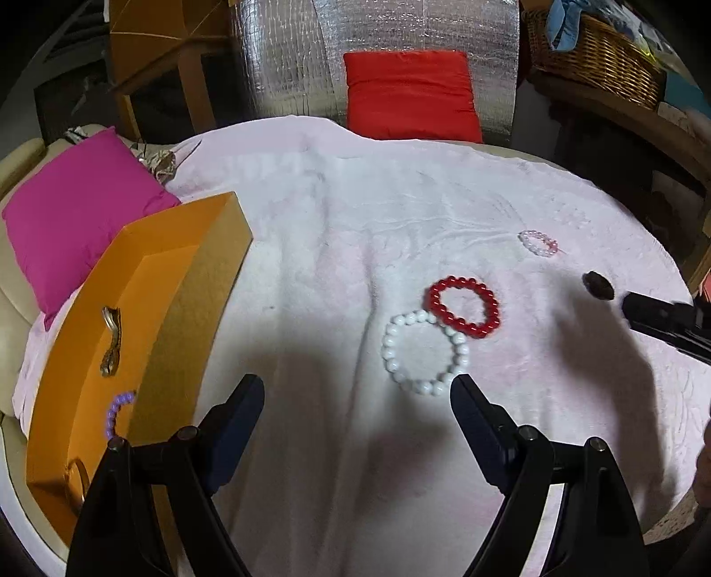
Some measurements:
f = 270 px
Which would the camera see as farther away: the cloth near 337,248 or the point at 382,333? The cloth near 337,248.
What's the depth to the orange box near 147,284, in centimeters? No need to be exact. ~27 cm.
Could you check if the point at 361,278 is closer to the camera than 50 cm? Yes.
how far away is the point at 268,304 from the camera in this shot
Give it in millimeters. ~232 mm.
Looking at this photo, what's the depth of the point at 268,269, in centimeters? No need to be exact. ~26 cm.
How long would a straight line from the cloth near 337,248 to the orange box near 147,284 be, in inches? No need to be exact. ~10 in.
